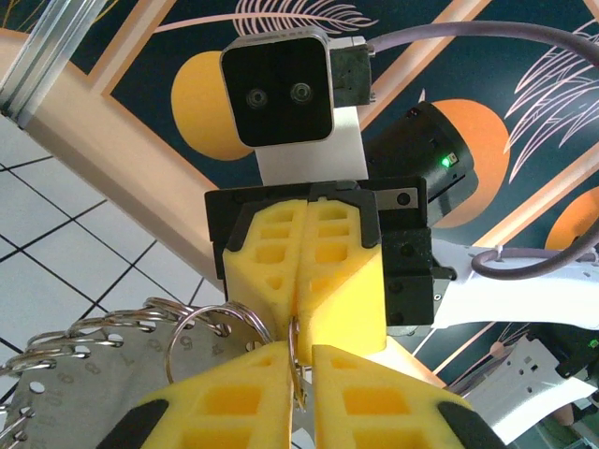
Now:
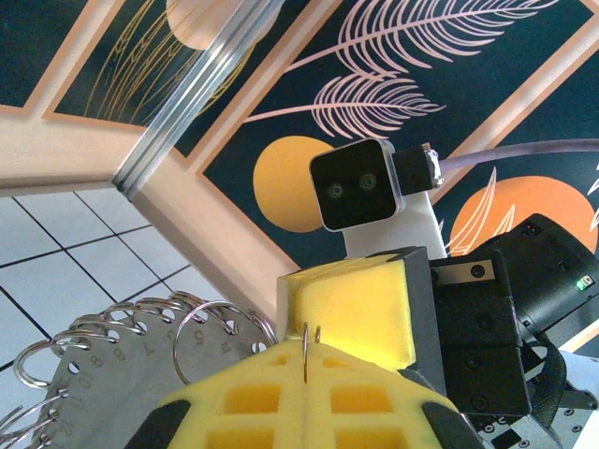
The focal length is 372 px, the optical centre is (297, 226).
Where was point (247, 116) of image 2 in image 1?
[158, 25]
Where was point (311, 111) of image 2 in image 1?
[232, 21]
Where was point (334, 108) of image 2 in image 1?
[259, 19]
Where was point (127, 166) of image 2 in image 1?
[11, 83]
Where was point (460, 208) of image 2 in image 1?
hidden
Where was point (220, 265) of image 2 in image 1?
[142, 198]
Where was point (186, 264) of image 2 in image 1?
[102, 199]
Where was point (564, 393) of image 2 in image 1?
moved
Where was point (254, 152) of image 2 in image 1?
[169, 69]
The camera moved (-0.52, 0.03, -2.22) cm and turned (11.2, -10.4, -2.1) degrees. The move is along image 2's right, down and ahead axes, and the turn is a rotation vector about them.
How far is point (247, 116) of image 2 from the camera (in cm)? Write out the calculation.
Match in image 1: (158, 25)
Lens distortion: small
Without the rotation = (158, 25) rotated by (-11.2, 10.4, 2.1) degrees = (244, 115)
Parallax in x = 244 - 247 = -3 px, too small to triangulate
Estimated depth: about 67.9 cm
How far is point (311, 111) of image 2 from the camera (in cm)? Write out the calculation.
Match in image 1: (232, 21)
Lens distortion: small
Without the rotation = (232, 21) rotated by (-11.2, 10.4, 2.1) degrees = (308, 109)
Parallax in x = 308 - 311 = -3 px, too small to triangulate
Estimated depth: about 65.5 cm
